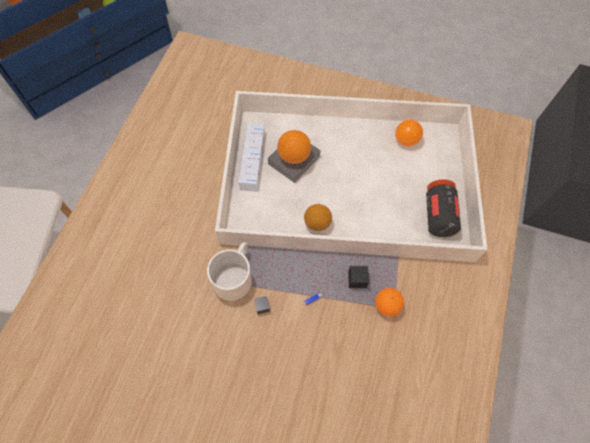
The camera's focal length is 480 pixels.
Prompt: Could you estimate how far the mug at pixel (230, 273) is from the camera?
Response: 1.09m

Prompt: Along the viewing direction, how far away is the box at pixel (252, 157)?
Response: 1.18m

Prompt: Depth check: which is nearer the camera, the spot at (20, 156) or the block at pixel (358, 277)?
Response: the block at pixel (358, 277)

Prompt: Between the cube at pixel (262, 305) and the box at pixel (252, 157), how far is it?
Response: 0.37m

